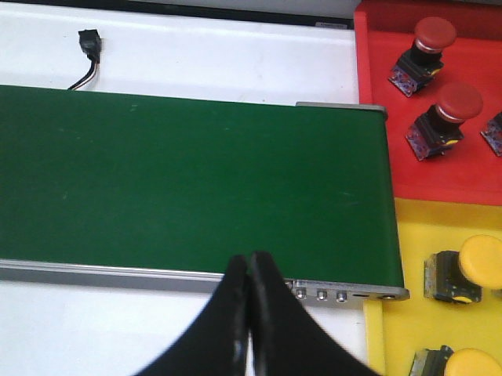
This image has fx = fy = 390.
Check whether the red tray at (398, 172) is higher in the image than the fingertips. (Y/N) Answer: Y
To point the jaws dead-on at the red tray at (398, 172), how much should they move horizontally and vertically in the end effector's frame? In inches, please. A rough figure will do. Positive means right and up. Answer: (+6, -2)
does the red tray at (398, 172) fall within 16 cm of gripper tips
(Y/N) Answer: N
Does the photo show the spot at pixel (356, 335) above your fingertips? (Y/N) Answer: N
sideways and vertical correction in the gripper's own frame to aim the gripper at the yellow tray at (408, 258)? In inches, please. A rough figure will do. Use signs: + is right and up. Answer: (+5, -5)
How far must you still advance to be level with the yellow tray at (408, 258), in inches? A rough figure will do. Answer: 8
